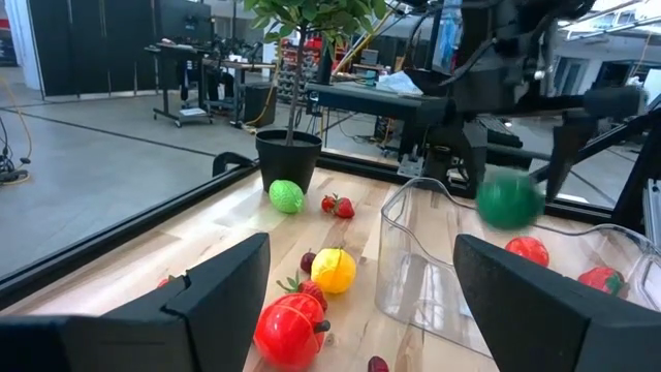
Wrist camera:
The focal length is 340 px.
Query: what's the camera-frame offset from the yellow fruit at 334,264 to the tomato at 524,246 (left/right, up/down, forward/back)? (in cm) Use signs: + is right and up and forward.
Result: [+24.3, +0.9, +5.9]
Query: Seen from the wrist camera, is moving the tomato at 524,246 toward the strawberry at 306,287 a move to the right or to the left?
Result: left
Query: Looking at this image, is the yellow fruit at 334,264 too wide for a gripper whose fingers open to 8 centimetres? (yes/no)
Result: no
